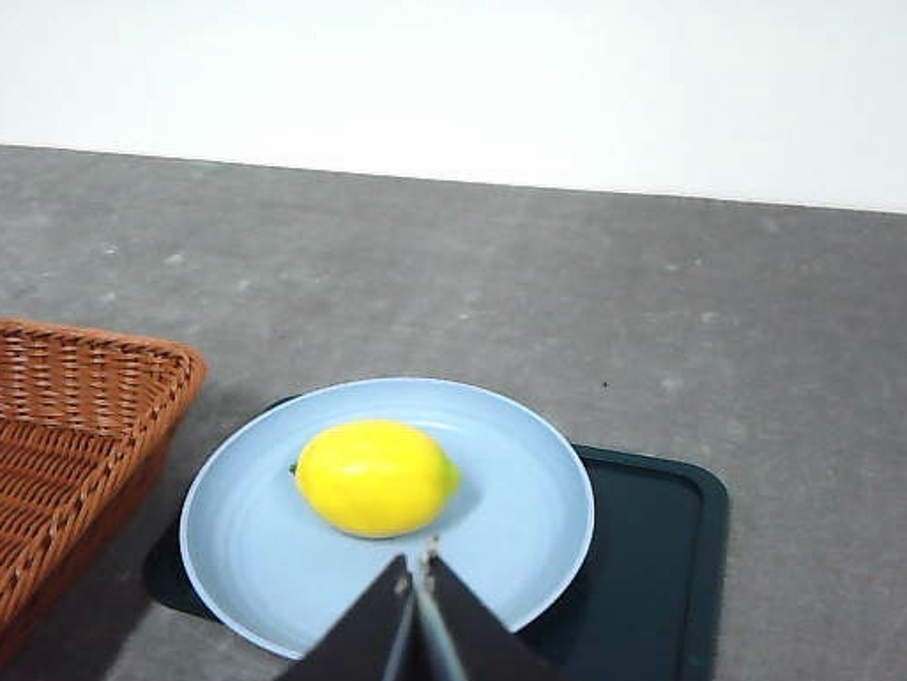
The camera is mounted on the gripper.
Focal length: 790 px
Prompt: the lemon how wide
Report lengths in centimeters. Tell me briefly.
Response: 6.5 cm, roughly.

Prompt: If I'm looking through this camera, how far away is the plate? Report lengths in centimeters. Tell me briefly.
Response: Its depth is about 39.7 cm.

